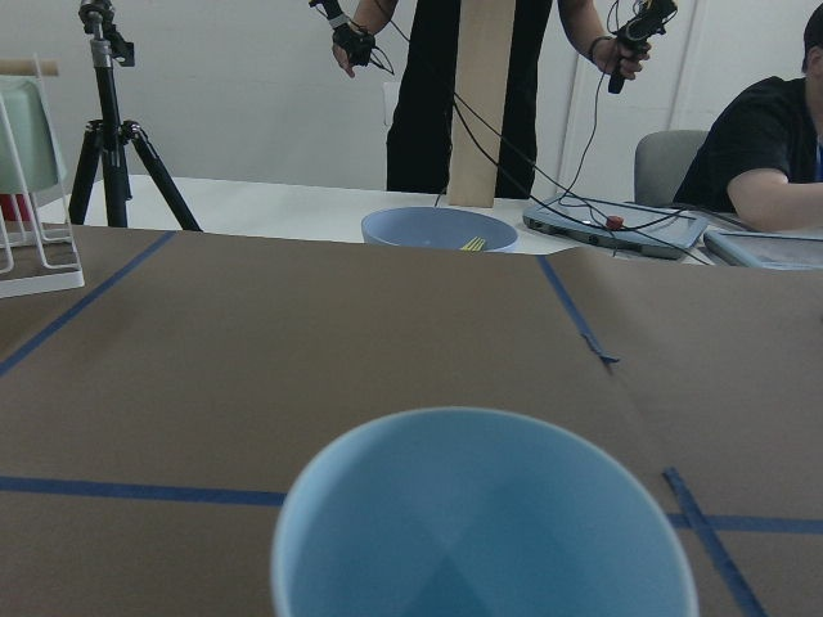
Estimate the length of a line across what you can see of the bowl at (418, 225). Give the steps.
Real size ≈ 19.6 cm
Opposite edges: (361, 223), (515, 232)
Size in pixels = √((515 − 361)² + (232 − 223)²) = 154 px
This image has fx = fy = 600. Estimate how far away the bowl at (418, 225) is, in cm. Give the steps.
Depth = focal length × real size ÷ size in pixels = 600 × 19.6 ÷ 154 = 76.4 cm
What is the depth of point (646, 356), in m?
0.451
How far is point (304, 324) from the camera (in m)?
0.463
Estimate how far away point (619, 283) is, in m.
0.587
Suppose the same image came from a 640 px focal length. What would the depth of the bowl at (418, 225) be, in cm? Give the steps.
Depth = focal length × real size ÷ size in pixels = 640 × 19.6 ÷ 154 = 81.5 cm
